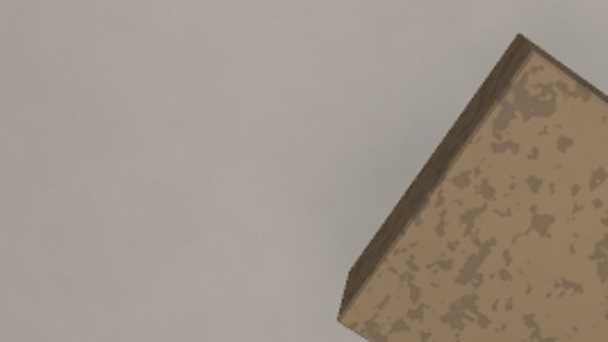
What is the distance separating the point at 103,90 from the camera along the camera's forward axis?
231 mm

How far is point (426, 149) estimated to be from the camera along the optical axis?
0.728 feet

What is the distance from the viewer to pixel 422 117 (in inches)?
8.66

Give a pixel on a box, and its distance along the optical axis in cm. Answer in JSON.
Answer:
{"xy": [538, 245], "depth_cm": 19.0}

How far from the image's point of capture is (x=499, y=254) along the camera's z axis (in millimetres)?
192

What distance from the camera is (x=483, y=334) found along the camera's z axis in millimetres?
198

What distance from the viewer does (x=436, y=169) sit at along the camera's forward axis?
201 mm
